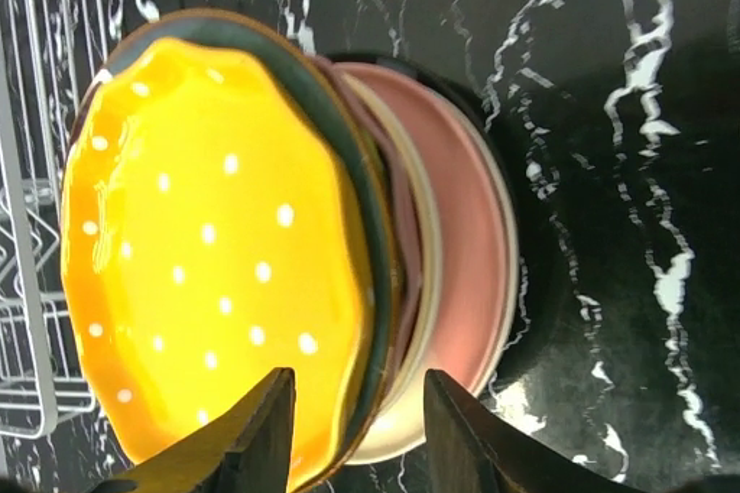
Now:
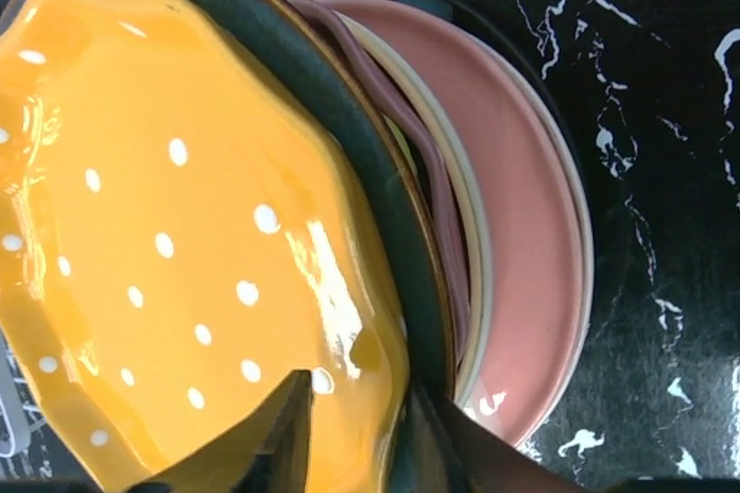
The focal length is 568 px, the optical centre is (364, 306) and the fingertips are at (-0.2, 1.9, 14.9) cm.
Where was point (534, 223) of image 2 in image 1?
[473, 224]
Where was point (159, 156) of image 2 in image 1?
[216, 166]
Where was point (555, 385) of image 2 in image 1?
[488, 352]
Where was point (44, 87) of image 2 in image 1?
[141, 110]
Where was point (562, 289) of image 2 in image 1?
[492, 271]
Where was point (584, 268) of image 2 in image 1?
[507, 256]
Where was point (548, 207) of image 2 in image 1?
[483, 211]
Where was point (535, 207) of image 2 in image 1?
[474, 212]
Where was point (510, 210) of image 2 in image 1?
[458, 215]
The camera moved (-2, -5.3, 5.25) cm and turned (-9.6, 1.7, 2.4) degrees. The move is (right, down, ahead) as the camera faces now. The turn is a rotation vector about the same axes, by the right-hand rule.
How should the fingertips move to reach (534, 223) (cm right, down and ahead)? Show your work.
Same point in image 1: (473, 224)
Lens distortion: small
With the camera's turn undone = (473, 224) rotated by (9.6, -1.7, -2.4) degrees = (454, 120)
Parallax in y = 120 - 223 = -103 px
Pixels from centre = 120 - 306 = -186 px
Depth = (focal length * move down - pixels from centre * move ahead) / parallax = (568 * (-5.3) - (-186) * 5.25) / (-103) = (-3010.4 - (-976.5)) / (-103) = -2033.9 / (-103) = 19.7 cm
Right of the camera = (x - centre x) * depth / focal length = (534 - 364) * 19.7 / 568 = 5.9 cm
Down from the camera = (y - centre y) * depth / focal length = (223 - 306) * 19.7 / 568 = -2.9 cm
From the fingertips = (right, down, depth) - fingertips = (5.9, -2.9, 19.7) - (-0.2, 1.9, 14.9) = (6.1, -4.8, 4.8) cm
Between the fingers? no
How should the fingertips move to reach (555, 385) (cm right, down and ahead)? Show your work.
Same point in image 1: (488, 352)
Lens distortion: small
With the camera's turn undone = (488, 352) rotated by (9.6, -1.7, -2.4) degrees = (470, 252)
Parallax in y = 252 - 385 = -133 px
Pixels from centre = 252 - 306 = -54 px
Depth = (focal length * move down - pixels from centre * move ahead) / parallax = (568 * (-5.3) - (-54) * 5.25) / (-133) = (-3010.4 - (-283.5)) / (-133) = -2726.9 / (-133) = 20.5 cm
Right of the camera = (x - centre x) * depth / focal length = (555 - 364) * 20.5 / 568 = 6.9 cm
Down from the camera = (y - centre y) * depth / focal length = (385 - 306) * 20.5 / 568 = 2.9 cm
From the fingertips = (right, down, depth) - fingertips = (6.9, 2.9, 20.5) - (-0.2, 1.9, 14.9) = (7.1, 1.0, 5.6) cm
Between the fingers? no
